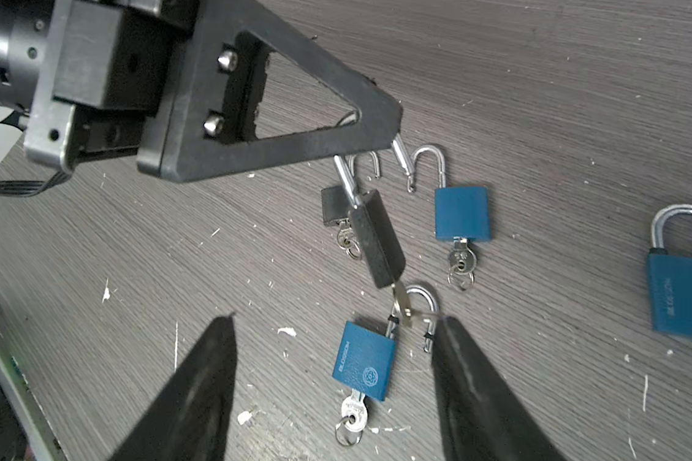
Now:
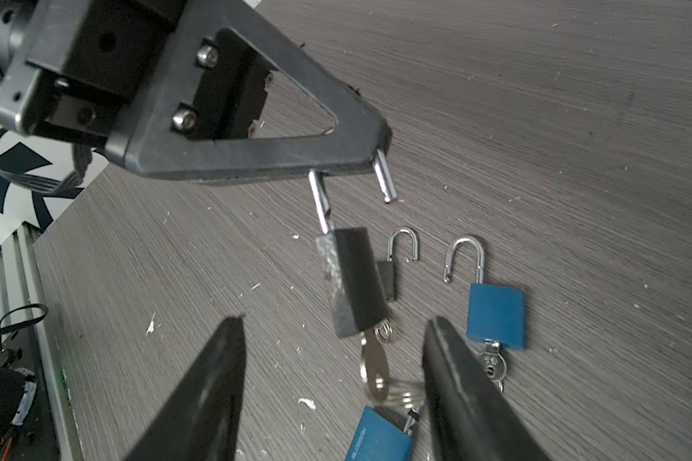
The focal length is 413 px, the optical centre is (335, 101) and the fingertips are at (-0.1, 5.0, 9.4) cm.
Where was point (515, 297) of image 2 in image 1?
[478, 194]
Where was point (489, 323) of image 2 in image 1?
[456, 222]
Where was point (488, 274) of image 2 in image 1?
[449, 178]
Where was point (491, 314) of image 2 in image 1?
[457, 214]
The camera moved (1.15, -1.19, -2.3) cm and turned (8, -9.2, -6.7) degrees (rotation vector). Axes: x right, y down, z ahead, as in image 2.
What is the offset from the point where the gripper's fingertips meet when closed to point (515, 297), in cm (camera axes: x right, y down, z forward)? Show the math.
Same point in image 1: (478, 194)
Lens distortion: small
Without the rotation = (478, 194) rotated by (-8, 9.2, 6.7) degrees = (549, 289)
Shift in x = 549 - 515 = 34 px
Pixels from centre = 549 - 335 = 214 px
Depth = (focal length * move right - pixels from centre * move ahead) / shift = (413 * 1.15 - 214 * (-2.3)) / 34 = (474.95 - (-492.2)) / 34 = 967.15 / 34 = 28.4 cm
Right of the camera: about 12.5 cm
Down from the camera: about 12.7 cm
Offset = (right, down, depth) - fingertips = (12.5, 12.7, 28.4) - (-0.1, 5.0, 9.4) = (12.6, 7.7, 19.0) cm
If I closed now, would that point be between the fingertips? no
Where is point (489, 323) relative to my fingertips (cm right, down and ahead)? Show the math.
Same point in image 1: (456, 222)
Lens distortion: small
Without the rotation = (456, 222) rotated by (-8, 9.2, 6.7) degrees = (521, 317)
Shift in x = 521 - 489 = 32 px
Pixels from centre = 521 - 335 = 186 px
Depth = (focal length * move right - pixels from centre * move ahead) / shift = (413 * 1.15 - 186 * (-2.3)) / 32 = (474.95 - (-427.8)) / 32 = 902.75 / 32 = 28.2 cm
Right of the camera: about 10.6 cm
Down from the camera: about 14.3 cm
Offset = (right, down, depth) - fingertips = (10.6, 14.3, 28.2) - (-0.1, 5.0, 9.4) = (10.7, 9.3, 18.8) cm
If I closed now, would that point be between the fingertips? no
